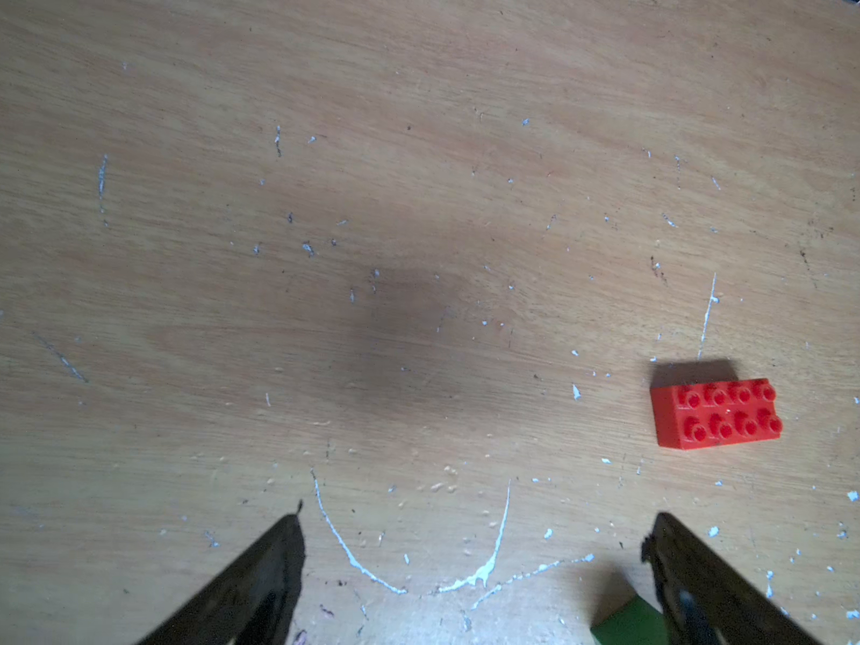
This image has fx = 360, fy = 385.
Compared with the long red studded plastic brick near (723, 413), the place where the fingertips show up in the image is lower.
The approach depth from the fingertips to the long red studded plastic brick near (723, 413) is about 10 cm.
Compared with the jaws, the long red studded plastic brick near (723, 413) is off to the right.
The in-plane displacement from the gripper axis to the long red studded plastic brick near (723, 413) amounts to 14 cm to the right and 4 cm down.
